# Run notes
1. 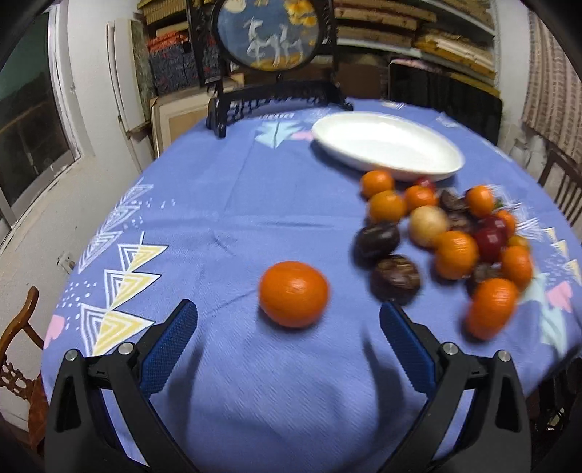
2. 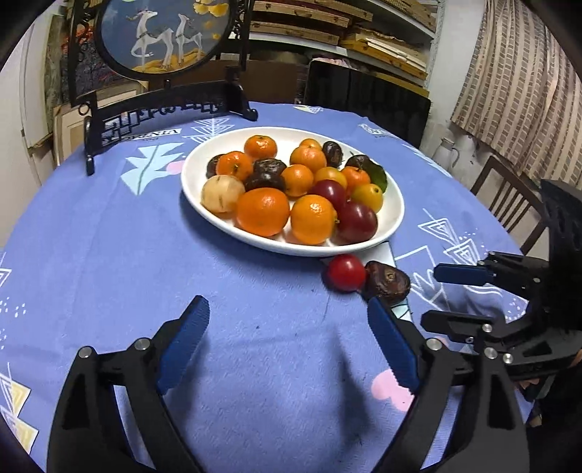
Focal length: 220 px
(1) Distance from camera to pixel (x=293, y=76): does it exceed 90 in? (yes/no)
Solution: No
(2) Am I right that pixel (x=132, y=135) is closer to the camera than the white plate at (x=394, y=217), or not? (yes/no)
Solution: No
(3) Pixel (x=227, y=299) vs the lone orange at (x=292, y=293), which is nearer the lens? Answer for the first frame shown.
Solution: The lone orange at (x=292, y=293)
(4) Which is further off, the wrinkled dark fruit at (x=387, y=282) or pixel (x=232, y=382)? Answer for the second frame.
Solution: The wrinkled dark fruit at (x=387, y=282)
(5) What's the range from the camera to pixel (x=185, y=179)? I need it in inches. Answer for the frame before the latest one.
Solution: 11.8 in
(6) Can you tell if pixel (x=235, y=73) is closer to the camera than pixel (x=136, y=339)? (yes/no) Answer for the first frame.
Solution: No
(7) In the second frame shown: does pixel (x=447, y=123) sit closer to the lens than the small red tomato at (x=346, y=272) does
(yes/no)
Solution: No
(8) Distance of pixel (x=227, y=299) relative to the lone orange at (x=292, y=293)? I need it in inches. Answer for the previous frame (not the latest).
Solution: 2.4 in
